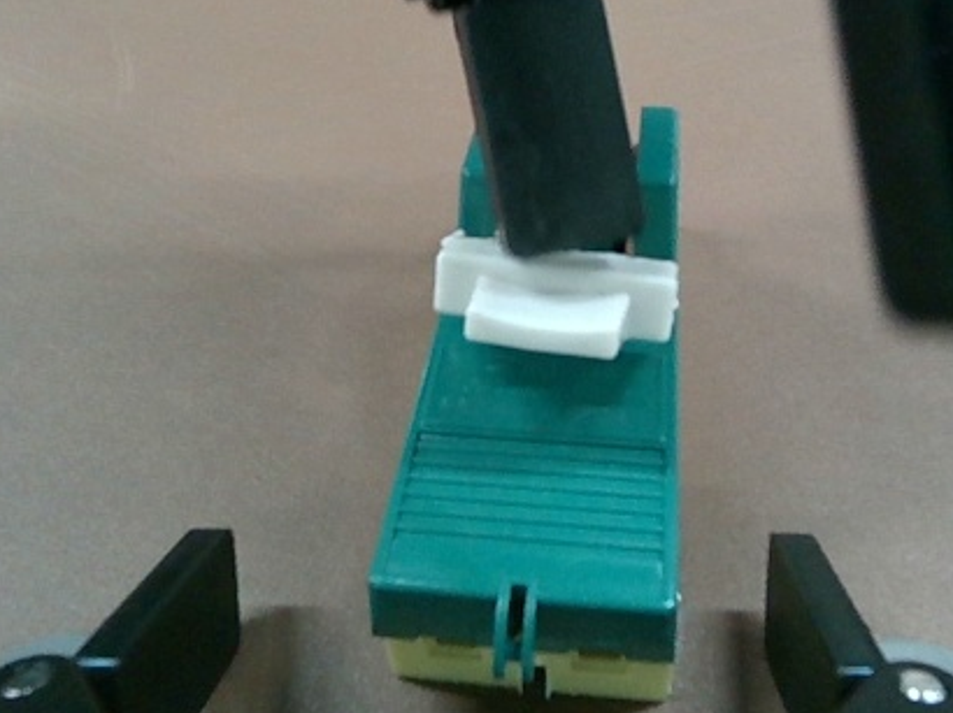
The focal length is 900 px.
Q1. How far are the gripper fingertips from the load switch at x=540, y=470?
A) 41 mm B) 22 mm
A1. A

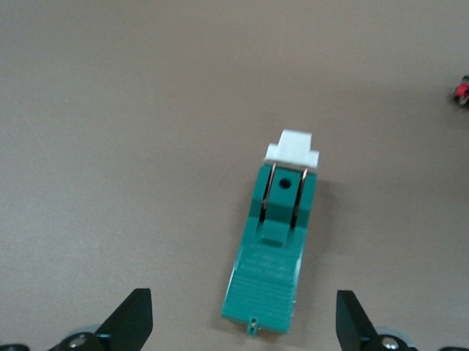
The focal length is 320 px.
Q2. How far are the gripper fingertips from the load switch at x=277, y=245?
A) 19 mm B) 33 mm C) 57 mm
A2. C

